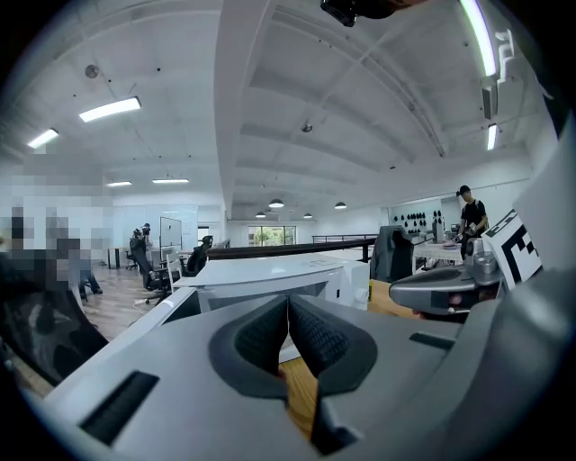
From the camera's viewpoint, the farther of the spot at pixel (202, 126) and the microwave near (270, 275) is the spot at pixel (202, 126).
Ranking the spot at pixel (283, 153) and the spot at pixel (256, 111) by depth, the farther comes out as the spot at pixel (283, 153).
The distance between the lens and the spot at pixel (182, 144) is 3.20 meters.
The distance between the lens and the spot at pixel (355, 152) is 4.29 meters.
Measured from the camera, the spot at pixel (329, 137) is 3.59 meters away.
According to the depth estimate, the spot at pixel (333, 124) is 3.06 meters from the camera.
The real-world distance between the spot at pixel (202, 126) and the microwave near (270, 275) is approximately 4.33 meters.
